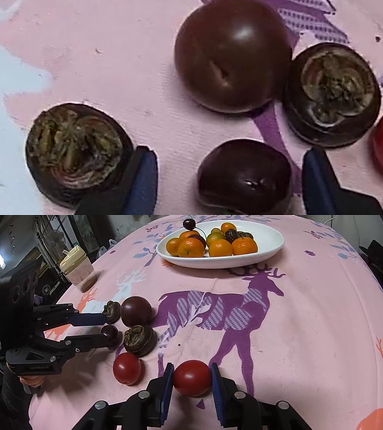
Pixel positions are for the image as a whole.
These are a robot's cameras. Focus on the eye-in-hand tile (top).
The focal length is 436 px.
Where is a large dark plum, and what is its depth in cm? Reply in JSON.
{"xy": [233, 54], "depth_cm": 13.7}
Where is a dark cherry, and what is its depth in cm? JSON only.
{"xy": [245, 185], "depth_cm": 11.9}
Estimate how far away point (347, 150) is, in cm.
15.1
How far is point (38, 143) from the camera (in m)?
0.13
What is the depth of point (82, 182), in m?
0.12
